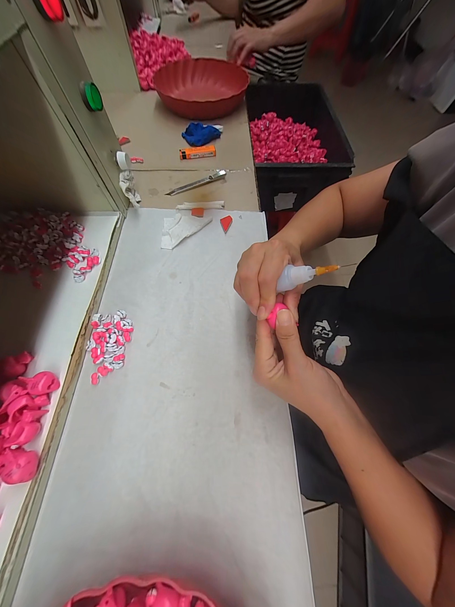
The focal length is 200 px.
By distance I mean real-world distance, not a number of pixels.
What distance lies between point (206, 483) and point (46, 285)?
334 millimetres

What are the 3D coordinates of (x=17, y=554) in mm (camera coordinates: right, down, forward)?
(-195, 233, 188)

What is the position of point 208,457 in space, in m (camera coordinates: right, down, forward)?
(-0.022, 0.173, 0.227)

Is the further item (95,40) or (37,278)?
(95,40)

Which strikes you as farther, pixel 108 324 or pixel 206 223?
pixel 206 223

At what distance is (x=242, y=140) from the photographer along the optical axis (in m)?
0.498

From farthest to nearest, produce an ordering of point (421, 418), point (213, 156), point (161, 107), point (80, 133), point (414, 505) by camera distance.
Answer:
point (161, 107), point (213, 156), point (80, 133), point (414, 505), point (421, 418)

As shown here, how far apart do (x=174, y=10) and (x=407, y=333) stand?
4.940 feet

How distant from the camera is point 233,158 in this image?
489 mm

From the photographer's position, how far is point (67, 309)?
280mm

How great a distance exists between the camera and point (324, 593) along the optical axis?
66.6cm

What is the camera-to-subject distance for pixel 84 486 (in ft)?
0.708

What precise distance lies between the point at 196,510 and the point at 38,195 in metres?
0.491

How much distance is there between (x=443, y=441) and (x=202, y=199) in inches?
17.53

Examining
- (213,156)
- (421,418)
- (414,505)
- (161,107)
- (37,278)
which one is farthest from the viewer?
(161,107)

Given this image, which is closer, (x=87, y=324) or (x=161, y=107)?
(x=87, y=324)

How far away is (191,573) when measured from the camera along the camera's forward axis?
19.2cm

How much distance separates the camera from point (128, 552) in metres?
0.198

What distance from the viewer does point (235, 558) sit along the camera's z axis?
0.195 meters

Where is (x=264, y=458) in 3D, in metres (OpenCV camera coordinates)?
(0.041, 0.171, 0.224)

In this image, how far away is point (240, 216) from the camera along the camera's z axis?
1.249ft

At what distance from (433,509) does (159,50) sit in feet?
3.758

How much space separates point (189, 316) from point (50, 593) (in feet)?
0.955
